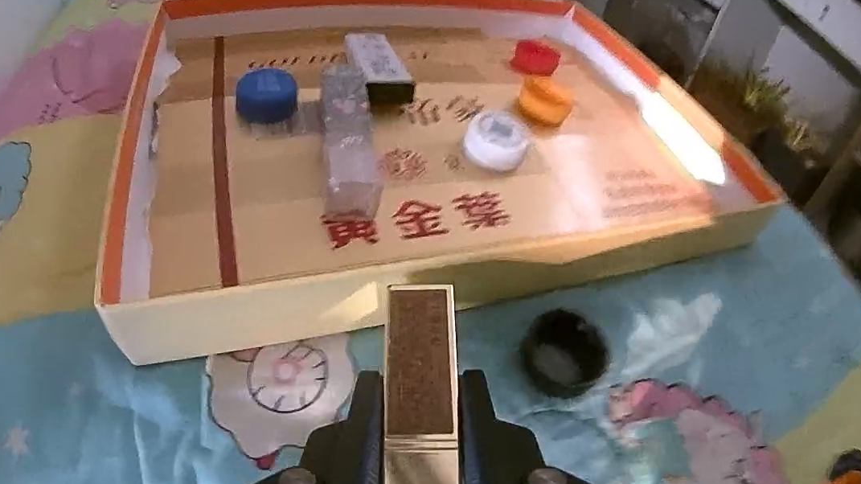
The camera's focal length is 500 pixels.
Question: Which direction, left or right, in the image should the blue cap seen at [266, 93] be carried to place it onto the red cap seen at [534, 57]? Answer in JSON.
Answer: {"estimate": "right"}

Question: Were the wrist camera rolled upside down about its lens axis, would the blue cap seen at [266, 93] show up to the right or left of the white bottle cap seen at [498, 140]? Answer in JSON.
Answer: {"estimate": "right"}

